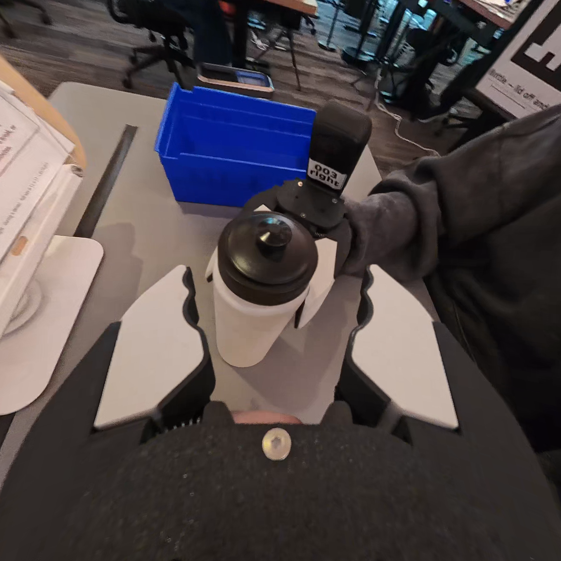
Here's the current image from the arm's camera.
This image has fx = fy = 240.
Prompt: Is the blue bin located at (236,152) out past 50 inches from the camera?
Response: No

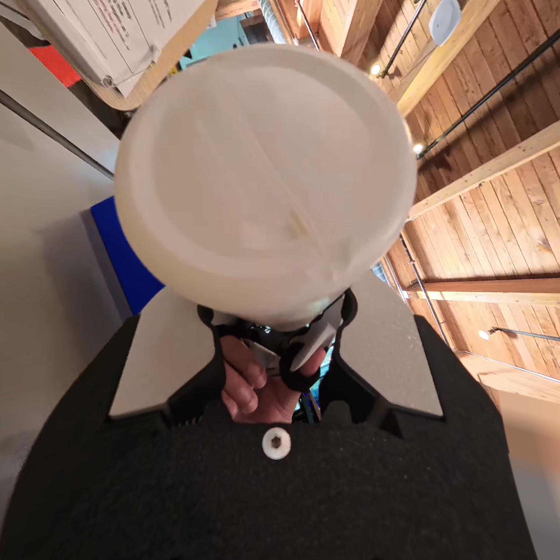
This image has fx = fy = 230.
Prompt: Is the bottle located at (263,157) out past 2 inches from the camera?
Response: Yes

